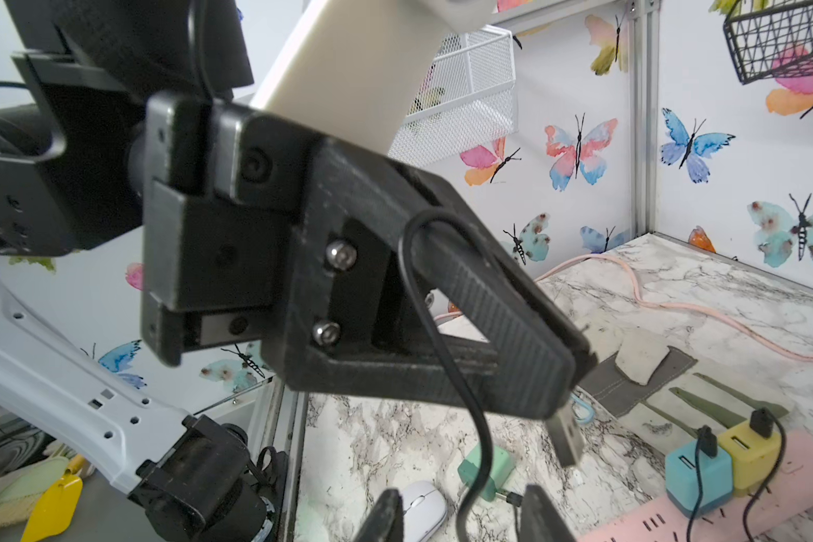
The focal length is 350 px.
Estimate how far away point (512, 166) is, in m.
0.64
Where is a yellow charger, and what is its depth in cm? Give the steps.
Pixel: (752, 451)
Endpoints: (732, 462), (780, 448)
Size in pixels = sqrt((780 - 732)**2 + (462 - 448)**2) = 50 px
Physical size ~ 3.7 cm
Depth = focal length * physical size / size in pixels = 350 * 3.7 / 50 = 25.9 cm
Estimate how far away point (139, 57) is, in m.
0.10
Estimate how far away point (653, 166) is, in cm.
66.7
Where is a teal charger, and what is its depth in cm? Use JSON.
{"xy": [718, 466], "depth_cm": 25.7}
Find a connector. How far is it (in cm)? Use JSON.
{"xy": [763, 421], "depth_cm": 26.1}
